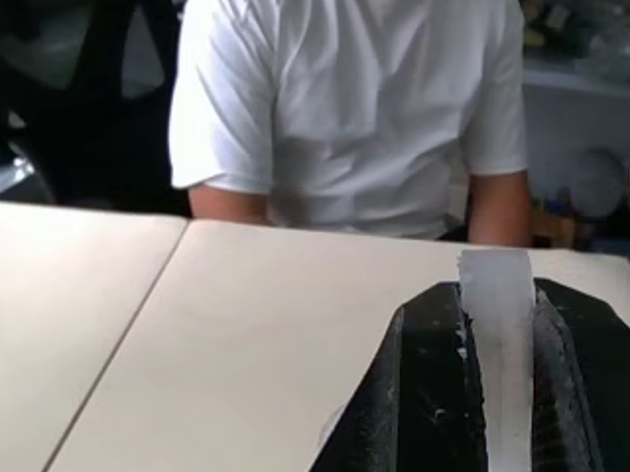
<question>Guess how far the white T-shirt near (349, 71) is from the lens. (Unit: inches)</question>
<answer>34.7 inches</answer>
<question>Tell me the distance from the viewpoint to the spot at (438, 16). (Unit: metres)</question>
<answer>0.885 metres</answer>
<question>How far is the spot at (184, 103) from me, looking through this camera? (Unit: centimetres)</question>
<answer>88.5 centimetres</answer>
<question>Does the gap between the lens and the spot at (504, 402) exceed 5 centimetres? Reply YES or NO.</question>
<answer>YES</answer>
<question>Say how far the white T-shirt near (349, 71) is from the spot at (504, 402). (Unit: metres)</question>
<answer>0.814 metres</answer>
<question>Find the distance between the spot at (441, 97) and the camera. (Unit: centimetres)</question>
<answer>90.4 centimetres</answer>
